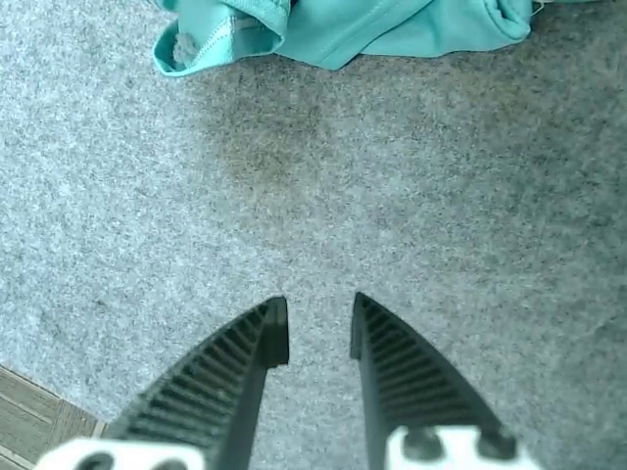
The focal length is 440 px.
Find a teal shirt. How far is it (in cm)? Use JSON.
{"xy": [343, 29], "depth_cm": 22.6}
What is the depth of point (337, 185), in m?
0.259
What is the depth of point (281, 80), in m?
0.260
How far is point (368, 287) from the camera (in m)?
0.261
